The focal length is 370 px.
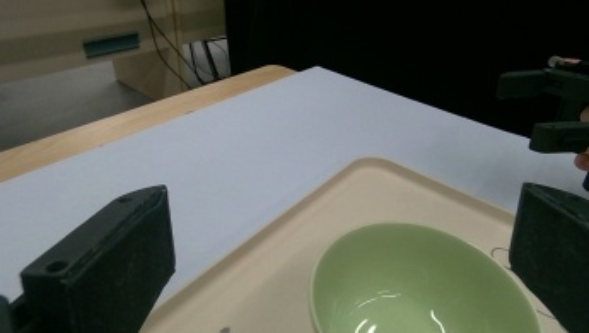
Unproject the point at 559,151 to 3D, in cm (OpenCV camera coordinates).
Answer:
(20.7, -1.2, 28.4)

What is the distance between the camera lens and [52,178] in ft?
1.18

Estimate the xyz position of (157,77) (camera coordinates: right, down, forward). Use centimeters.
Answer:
(-61.3, -39.9, 169.0)

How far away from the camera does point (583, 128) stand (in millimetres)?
273

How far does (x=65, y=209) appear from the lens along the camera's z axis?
0.33 meters

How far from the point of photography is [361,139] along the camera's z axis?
46.4 cm

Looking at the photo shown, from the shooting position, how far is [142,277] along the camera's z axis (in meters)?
0.08

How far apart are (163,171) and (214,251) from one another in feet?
0.41

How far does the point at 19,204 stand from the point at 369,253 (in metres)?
0.30

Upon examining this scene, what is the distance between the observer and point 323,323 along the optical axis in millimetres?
213

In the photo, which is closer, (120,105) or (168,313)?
(168,313)

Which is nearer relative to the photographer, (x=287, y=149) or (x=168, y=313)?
(x=168, y=313)

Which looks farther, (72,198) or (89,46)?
(89,46)

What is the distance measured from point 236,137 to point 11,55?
3.695 feet

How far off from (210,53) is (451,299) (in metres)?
1.91

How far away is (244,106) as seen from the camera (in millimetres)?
514

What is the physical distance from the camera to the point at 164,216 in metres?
0.09
